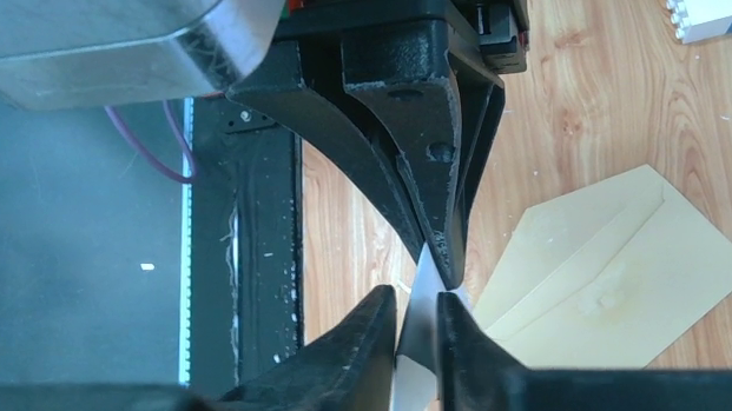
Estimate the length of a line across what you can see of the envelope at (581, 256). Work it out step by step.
Physical span: about 16.4 cm
Endpoints: (536, 206), (664, 347)
Span in the image = sqrt((664 - 536)^2 + (347 - 206)^2) = 190 px
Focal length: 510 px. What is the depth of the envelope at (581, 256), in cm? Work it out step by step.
Depth = focal length * physical span / span in the image = 510 * 16.4 / 190 = 44.0 cm
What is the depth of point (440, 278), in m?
0.186
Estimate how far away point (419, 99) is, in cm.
11.1
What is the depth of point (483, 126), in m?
0.187
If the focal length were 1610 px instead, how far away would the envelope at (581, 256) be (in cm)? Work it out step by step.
Depth = focal length * physical span / span in the image = 1610 * 16.4 / 190 = 139.0 cm
